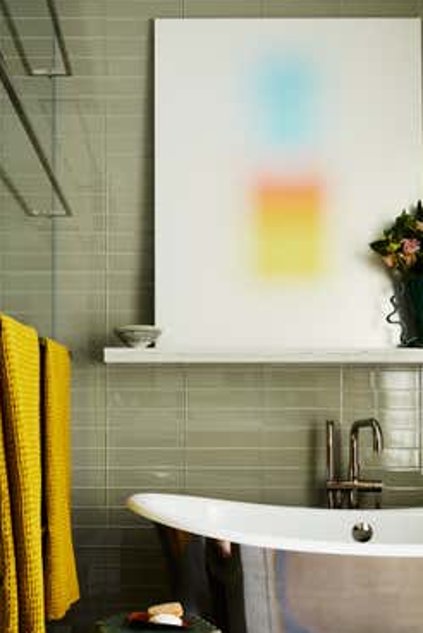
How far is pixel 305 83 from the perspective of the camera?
3.59m

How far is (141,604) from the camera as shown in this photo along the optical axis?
11.3 feet

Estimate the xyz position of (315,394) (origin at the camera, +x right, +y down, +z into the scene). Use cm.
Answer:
(39, 29, 352)

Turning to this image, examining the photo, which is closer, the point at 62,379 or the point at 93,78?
the point at 62,379

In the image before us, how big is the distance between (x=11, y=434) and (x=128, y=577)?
1.62 metres

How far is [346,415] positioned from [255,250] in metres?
0.70

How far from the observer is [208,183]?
11.6 feet

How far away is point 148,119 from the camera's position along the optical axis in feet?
11.8

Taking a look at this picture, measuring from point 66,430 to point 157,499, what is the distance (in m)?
0.38

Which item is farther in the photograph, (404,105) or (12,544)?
(404,105)

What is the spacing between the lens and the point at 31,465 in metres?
2.15

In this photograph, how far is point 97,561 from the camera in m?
3.44

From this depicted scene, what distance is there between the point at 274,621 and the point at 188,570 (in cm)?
28

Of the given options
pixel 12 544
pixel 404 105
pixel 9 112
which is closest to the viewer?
pixel 12 544

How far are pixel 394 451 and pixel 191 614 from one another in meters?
1.19

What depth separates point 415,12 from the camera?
3.67 metres

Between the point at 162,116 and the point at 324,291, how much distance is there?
2.91 feet

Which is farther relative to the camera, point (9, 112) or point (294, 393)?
point (294, 393)

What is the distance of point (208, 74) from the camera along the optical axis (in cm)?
358

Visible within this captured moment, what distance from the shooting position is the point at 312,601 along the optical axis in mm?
2534

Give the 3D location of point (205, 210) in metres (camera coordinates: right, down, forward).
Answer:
(-0.02, -0.39, 3.52)

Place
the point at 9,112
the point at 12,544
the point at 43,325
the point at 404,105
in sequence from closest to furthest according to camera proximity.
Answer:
the point at 12,544 < the point at 9,112 < the point at 43,325 < the point at 404,105

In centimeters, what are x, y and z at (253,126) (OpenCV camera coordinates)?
(16, -70, 356)
